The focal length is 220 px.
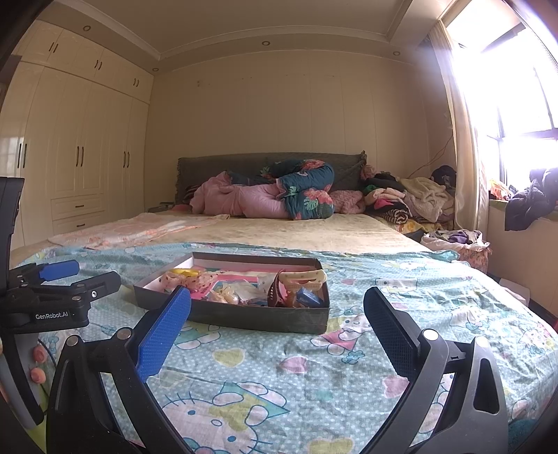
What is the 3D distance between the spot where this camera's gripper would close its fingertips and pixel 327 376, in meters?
0.141

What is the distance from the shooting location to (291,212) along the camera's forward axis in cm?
138.9

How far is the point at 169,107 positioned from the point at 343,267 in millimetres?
3160

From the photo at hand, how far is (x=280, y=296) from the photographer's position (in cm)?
30.7

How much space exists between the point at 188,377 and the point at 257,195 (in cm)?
133.8

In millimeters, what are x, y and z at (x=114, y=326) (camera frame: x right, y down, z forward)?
(-237, 142, 220)

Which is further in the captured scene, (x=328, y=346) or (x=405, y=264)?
(x=405, y=264)

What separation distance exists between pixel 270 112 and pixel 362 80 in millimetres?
1275

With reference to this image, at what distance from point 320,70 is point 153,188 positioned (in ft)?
9.038

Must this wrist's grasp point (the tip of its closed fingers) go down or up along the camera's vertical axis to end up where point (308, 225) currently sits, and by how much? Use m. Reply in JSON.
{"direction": "up", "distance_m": 0.058}

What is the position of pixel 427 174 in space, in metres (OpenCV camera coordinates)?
(1.786, -0.641, 2.020)

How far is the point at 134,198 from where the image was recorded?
98.44 inches

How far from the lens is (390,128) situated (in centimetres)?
212.1

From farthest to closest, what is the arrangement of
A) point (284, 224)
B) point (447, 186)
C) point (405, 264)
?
point (447, 186) → point (284, 224) → point (405, 264)

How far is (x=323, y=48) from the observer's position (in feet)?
6.596

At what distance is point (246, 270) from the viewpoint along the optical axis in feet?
1.579

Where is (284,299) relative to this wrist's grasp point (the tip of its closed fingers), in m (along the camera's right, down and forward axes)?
(0.011, 0.074, 0.195)

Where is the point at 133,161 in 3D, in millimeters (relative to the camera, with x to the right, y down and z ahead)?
(-1999, -936, 2397)

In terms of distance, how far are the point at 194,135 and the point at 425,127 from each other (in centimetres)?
300.6

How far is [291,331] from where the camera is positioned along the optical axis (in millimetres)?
260

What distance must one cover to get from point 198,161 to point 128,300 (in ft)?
7.697

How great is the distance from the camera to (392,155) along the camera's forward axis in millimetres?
2177

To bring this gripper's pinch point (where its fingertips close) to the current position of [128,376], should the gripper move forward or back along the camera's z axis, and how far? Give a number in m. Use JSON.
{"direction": "back", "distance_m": 0.086}

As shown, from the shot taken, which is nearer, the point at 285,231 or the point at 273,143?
the point at 285,231

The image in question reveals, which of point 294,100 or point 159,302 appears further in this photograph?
point 294,100

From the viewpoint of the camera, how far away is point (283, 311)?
0.255 m

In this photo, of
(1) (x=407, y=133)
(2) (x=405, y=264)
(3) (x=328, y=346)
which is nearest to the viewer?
(3) (x=328, y=346)
